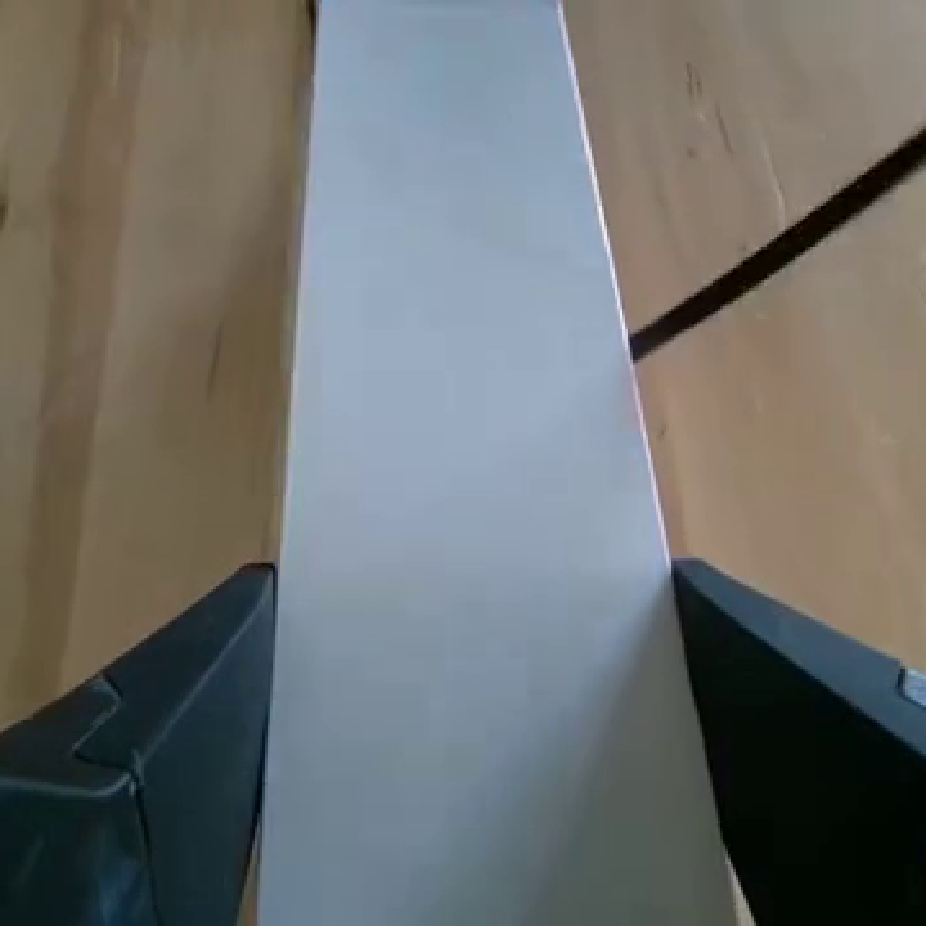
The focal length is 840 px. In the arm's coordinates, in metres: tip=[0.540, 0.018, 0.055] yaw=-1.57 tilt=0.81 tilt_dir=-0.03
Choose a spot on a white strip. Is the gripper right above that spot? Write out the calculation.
White strip: pixel (487, 770)
Going straight down, the gripper lands at: (486, 608)
Error right in the picture ≈ -0.002 m
Error up in the picture ≈ -0.022 m
Picture right, in the arm's axes = (cos(yaw), sin(yaw)) = (cos(-1.57), sin(-1.57)) = (0.001, -1.000)
Picture up, in the arm's axes = (-sin(yaw), cos(yaw)) = (1.000, 0.001)
Move = error right · picture right + error up · picture up = -0.002 · (0.001, -1.000) + (-0.022) · (1.000, 0.001) = (-0.022, 0.002) m
Target = tip + move = (0.540, 0.018) + (-0.022, 0.002) = (0.518, 0.020) m
Distance to move = √((-0.022)² + 0.002²) = 0.022 m
Lined up (within 0.02 m)? 0.022 ≥ 0.02, so no
